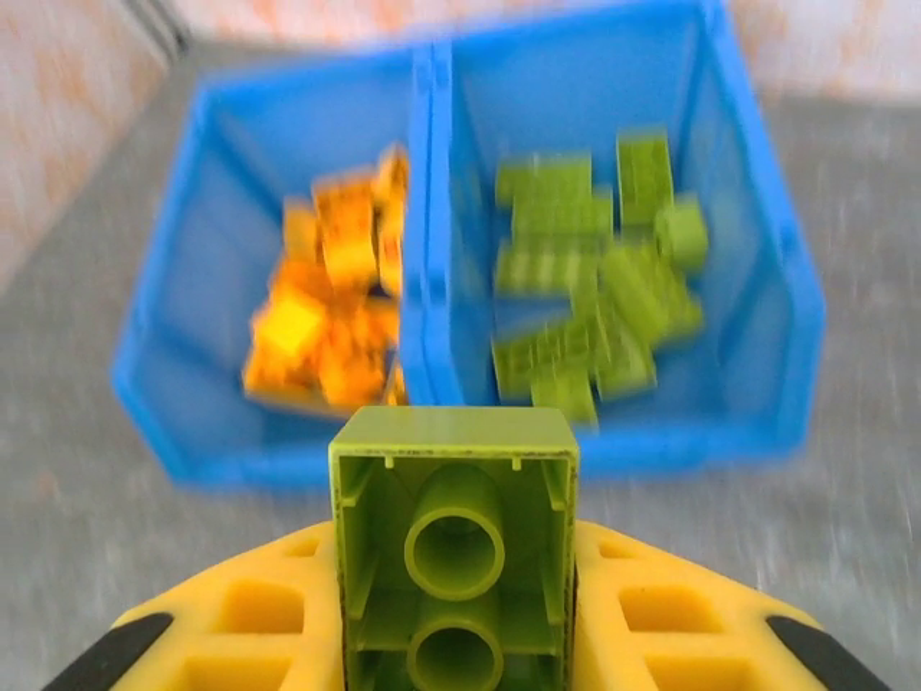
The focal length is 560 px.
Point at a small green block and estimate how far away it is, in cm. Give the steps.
Position in the image: (682, 244)
Edge pixels: (681, 197), (681, 269)
Span in the image = 269 - 197 = 72 px
True span ≈ 4.2 cm
Depth = focal length × true span / span in the image = 560 × 4.2 / 72 = 32.7 cm
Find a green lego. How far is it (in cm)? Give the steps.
Position in the image: (455, 497)
Edge pixels: (337, 549), (572, 549)
Span in the image = 572 - 337 = 235 px
True span ≈ 3.0 cm
Depth = focal length × true span / span in the image = 560 × 3.0 / 235 = 7.1 cm
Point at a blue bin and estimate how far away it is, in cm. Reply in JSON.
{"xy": [551, 85], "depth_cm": 33.7}
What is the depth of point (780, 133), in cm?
37.5
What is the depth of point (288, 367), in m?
0.34
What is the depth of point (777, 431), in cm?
23.4
